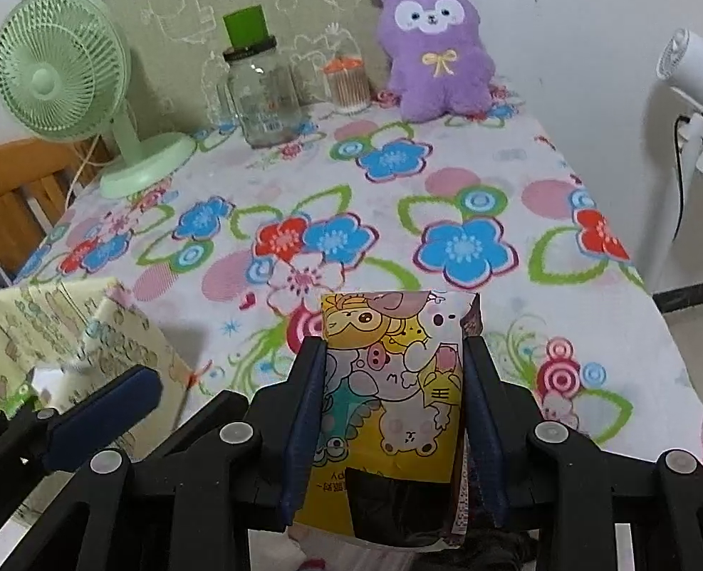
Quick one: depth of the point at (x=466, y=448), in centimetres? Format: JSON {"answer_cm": 10.3}
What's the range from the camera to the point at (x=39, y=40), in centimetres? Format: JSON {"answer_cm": 37.1}
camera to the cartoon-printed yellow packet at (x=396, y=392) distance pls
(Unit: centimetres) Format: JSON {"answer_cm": 11.1}
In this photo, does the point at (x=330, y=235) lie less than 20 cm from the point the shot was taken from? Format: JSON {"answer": false}
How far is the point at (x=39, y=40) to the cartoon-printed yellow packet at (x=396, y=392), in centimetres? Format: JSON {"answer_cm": 57.0}
